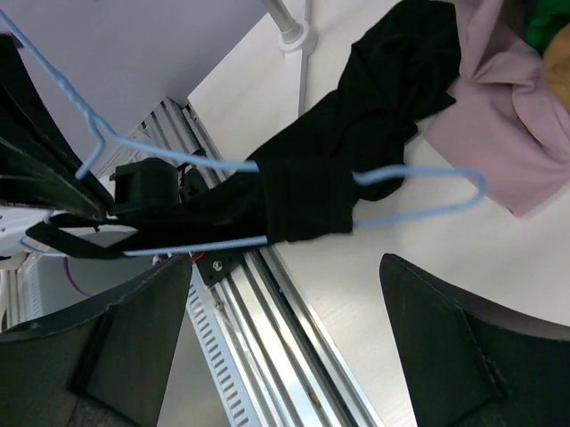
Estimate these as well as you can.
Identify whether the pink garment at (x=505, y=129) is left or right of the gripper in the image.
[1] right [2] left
1

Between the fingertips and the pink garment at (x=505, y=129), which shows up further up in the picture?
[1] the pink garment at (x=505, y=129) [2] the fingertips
1

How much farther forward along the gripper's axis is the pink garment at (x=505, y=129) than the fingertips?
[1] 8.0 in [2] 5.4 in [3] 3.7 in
1

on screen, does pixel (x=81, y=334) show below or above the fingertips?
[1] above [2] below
2

